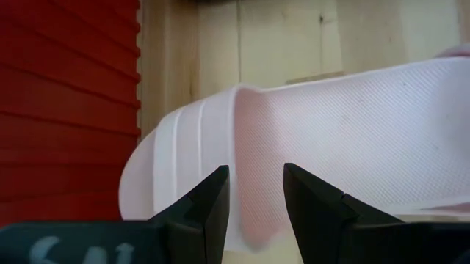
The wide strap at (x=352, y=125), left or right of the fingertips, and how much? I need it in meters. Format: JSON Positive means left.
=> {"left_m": -0.060}
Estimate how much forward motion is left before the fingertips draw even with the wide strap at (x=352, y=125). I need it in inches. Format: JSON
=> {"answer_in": 1.6}
